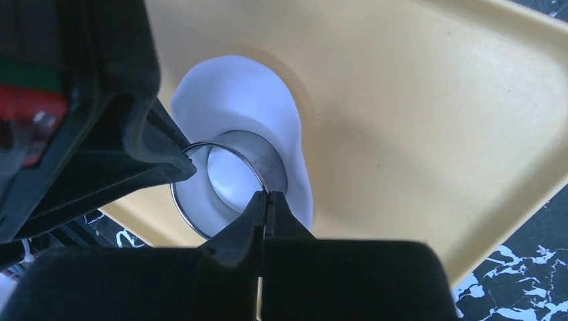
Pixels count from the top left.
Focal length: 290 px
Prompt: At what distance from the camera does the point at <503, 92> appear?
1: 119 millimeters 2: 242 millimeters 3: 59 millimeters 4: 490 millimeters
Response: 1

Prompt: From this vantage point, how far off is the point at <78, 109>?
1: 82 millimeters 2: 38 millimeters
Response: 2

Prompt: is the point at <325, 194> further away than 210 millimeters from cam
1: Yes 2: No
Response: 2

Prompt: What's the distance between the point at <503, 92> and the point at <325, 194>?
1: 94 millimeters 2: 170 millimeters
Response: 1

Prompt: What's the camera depth reading for the point at <55, 79>?
1: 102 millimeters 2: 61 millimeters 3: 22 millimeters 4: 36 millimeters
Response: 4

Prompt: Could you check which is nearer to the camera, the point at <467, 35> or the point at <195, 71>?
1: the point at <195, 71> 2: the point at <467, 35>
Response: 2

Prompt: For this image, determine the depth of the point at <172, 21>.
1: 234 millimeters 2: 163 millimeters
Response: 2

